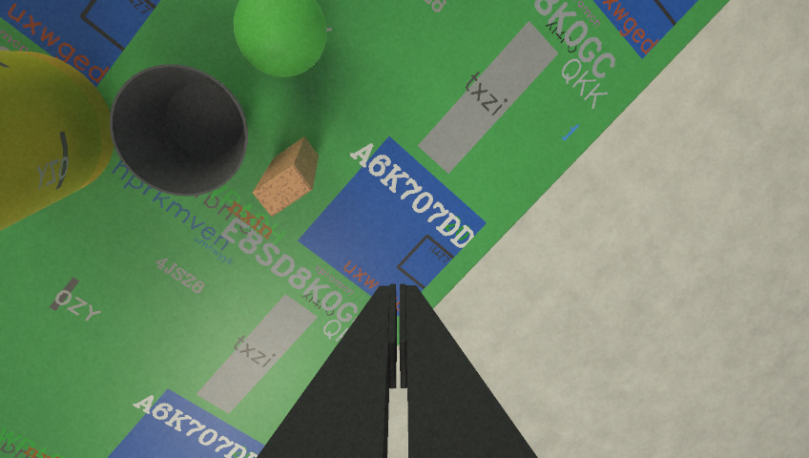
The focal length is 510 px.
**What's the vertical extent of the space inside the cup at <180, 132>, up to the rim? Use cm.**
4 centimeters

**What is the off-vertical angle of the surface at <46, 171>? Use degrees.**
0 degrees

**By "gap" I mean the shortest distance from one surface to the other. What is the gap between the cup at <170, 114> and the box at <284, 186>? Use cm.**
1 centimeter

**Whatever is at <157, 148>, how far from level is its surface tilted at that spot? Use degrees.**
78 degrees

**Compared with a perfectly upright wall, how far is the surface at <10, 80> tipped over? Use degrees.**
0 degrees

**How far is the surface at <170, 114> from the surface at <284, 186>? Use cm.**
9 centimeters

